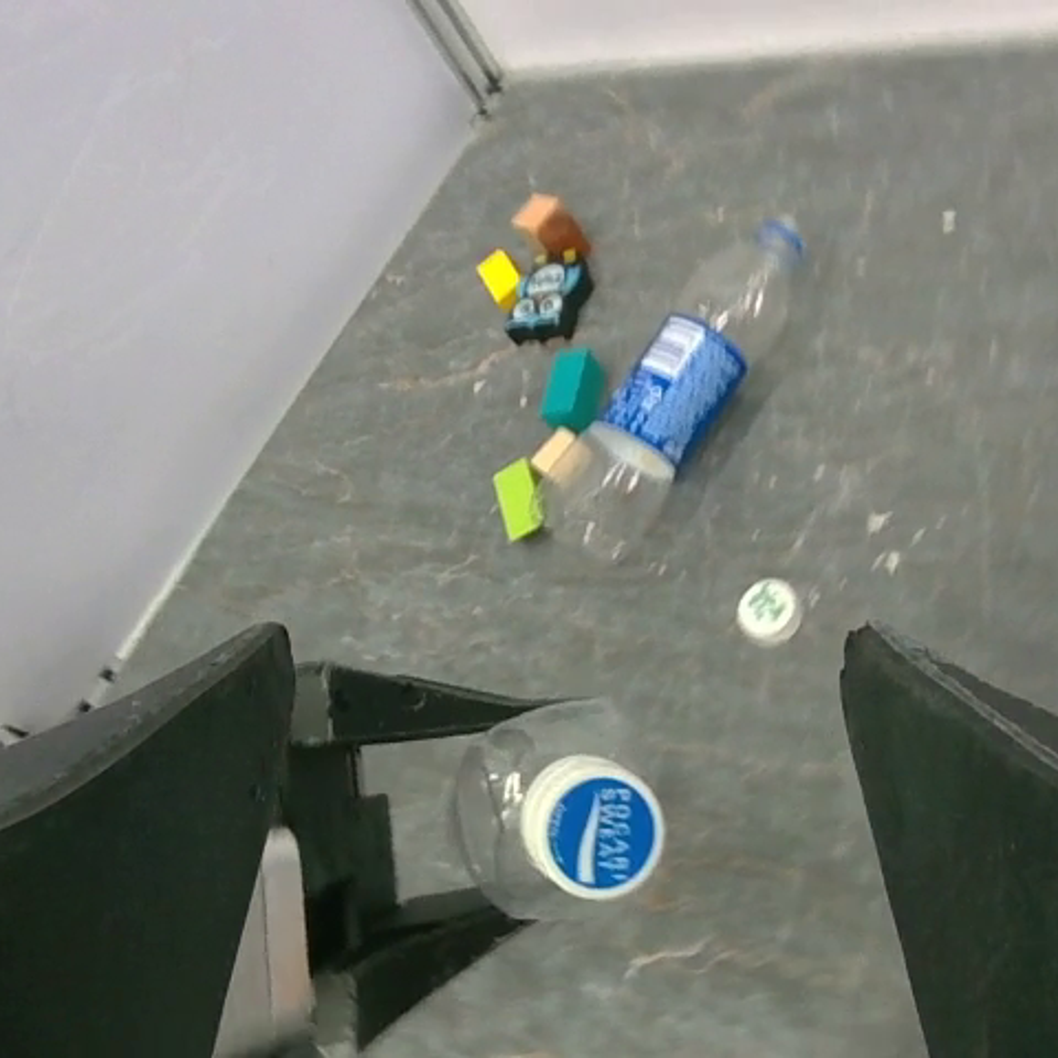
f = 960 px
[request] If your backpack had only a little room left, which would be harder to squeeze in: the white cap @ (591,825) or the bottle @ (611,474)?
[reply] the bottle
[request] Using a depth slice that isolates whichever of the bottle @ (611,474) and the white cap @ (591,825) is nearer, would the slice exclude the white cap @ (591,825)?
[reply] no
